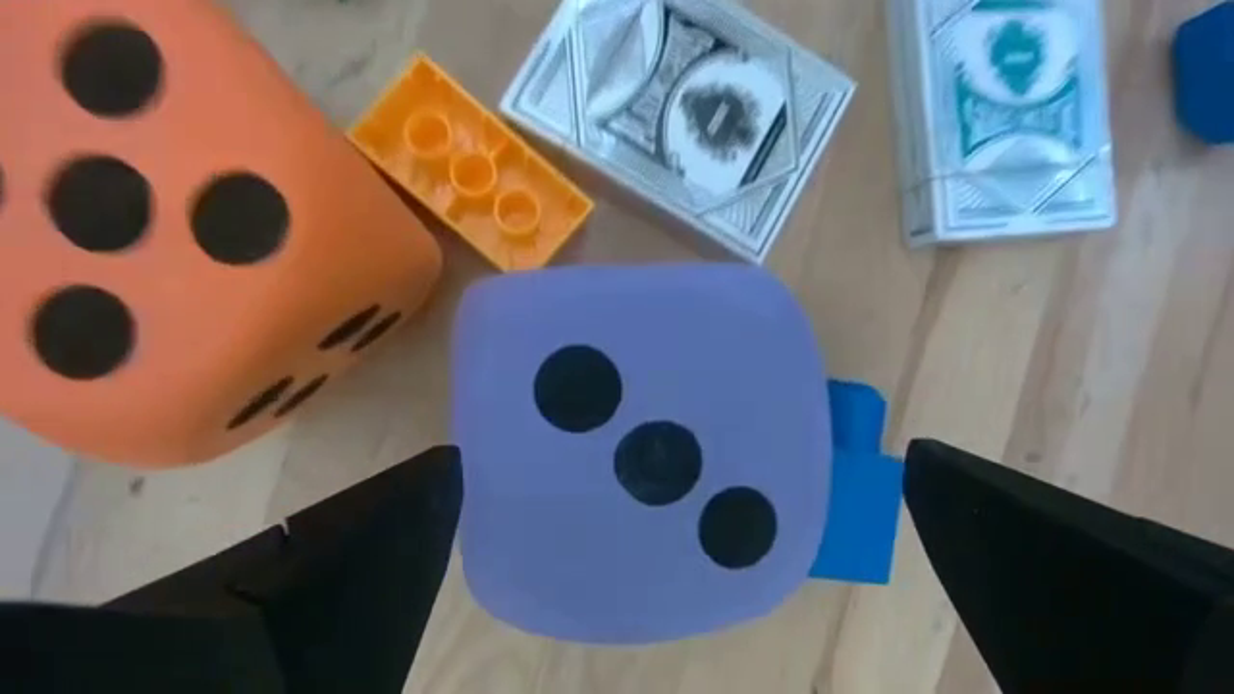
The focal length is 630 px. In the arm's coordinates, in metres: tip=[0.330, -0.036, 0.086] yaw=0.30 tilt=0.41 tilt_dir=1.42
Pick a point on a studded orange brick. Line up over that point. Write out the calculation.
Studded orange brick: at (475, 184)
Going straight down, the gripper lands at: (661, 451)
Offset right in the image: about -0.038 m
Offset up in the image: about 0.067 m
Image right, in the arm's axes = (cos(yaw), sin(yaw)) = (cos(0.30), sin(0.30)) = (0.955, 0.296)
Image up, in the arm's axes = (-sin(yaw), cos(yaw)) = (-0.296, 0.955)
Move = offset right * image right + offset up * image up = -0.038 * (0.955, 0.296) + 0.067 * (-0.296, 0.955) = (-0.056, 0.053) m
Goal = tip + move = (0.330, -0.036) + (-0.056, 0.053) = (0.274, 0.017) m
Distance to move = sqrt((-0.056)^2 + 0.053^2) = 0.077 m
Lined up before the move (within 0.02 m)? 0.077 >= 0.02, so no
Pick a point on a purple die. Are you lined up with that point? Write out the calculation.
Purple die: at (637, 444)
Going straight down, the gripper lands at: (661, 451)
Offset right in the image: about -0.005 m
Offset up in the image: about 0.001 m
Image right, in the arm's axes = (cos(yaw), sin(yaw)) = (cos(0.30), sin(0.30)) = (0.955, 0.296)
Image up, in the arm's axes = (-sin(yaw), cos(yaw)) = (-0.296, 0.955)
Move = offset right * image right + offset up * image up = -0.005 * (0.955, 0.296) + 0.001 * (-0.296, 0.955) = (-0.005, -0.001) m
Goal = tip + move = (0.330, -0.036) + (-0.005, -0.001) = (0.325, -0.037) m
Distance to move = sqrt((-0.005)^2 + (-0.001)^2) = 0.005 m
Lined up (within 0.02 m)? 0.005 < 0.02, so yes
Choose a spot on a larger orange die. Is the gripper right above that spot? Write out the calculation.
Larger orange die: at (174, 249)
Going straight down, the gripper lands at: (661, 451)
Offset right in the image: about -0.087 m
Offset up in the image: about 0.038 m
Image right, in the arm's axes = (cos(yaw), sin(yaw)) = (cos(0.30), sin(0.30)) = (0.955, 0.296)
Image up, in the arm's axes = (-sin(yaw), cos(yaw)) = (-0.296, 0.955)
Move = offset right * image right + offset up * image up = -0.087 * (0.955, 0.296) + 0.038 * (-0.296, 0.955) = (-0.094, 0.011) m
Goal = tip + move = (0.330, -0.036) + (-0.094, 0.011) = (0.236, -0.025) m
Distance to move = sqrt((-0.094)^2 + 0.011^2) = 0.095 m
Lined up (within 0.02 m)? 0.095 >= 0.02, so no
